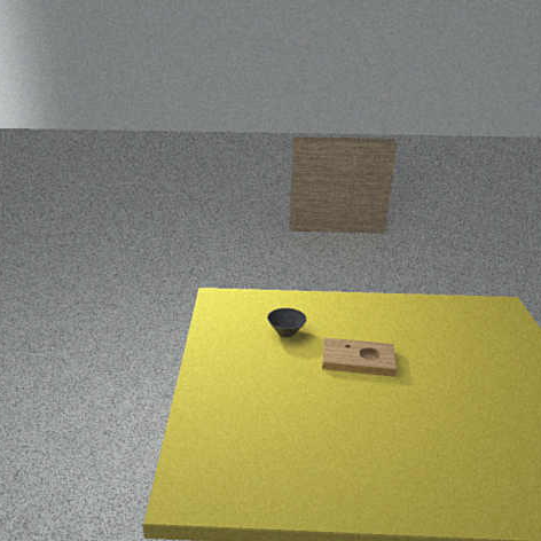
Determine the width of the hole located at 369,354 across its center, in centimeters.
4.1
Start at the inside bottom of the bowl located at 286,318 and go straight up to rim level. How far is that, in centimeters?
2.8
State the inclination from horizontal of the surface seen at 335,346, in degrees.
0
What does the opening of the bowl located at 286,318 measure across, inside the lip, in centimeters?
7.6
